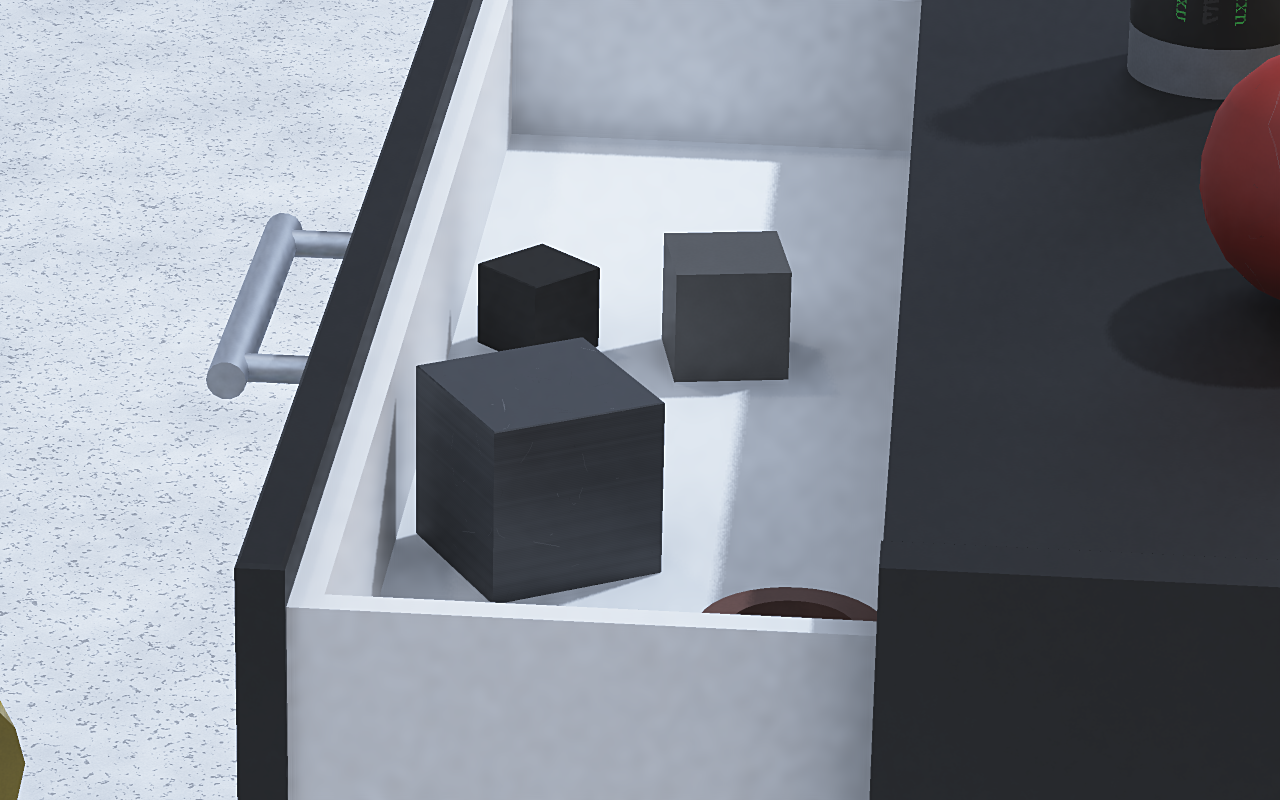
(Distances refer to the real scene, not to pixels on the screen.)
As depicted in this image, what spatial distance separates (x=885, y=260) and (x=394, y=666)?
388 mm

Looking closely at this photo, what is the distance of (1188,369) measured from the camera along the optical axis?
126.0cm

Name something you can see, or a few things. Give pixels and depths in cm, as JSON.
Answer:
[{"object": "block", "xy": [539, 469], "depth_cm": 130.1}]

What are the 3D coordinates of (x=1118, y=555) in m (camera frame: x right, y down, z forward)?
(0.110, 0.036, 1.155)

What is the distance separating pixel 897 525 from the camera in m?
1.169

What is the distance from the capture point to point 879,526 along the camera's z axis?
1.361m

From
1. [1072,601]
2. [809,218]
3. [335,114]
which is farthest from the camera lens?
[335,114]

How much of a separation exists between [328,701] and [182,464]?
105.9cm

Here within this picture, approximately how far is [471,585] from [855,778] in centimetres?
16.3

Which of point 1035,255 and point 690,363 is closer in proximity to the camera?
point 1035,255

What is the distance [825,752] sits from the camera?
1.193 metres

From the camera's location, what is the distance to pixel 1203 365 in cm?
126.2

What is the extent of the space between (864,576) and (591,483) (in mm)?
79

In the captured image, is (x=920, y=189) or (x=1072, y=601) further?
(x=920, y=189)

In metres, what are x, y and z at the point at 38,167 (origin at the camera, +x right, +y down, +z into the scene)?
(-0.309, -0.120, 2.591)

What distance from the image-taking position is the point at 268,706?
3.927ft

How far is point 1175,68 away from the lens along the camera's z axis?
4.745 feet

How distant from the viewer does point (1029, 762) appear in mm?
1163
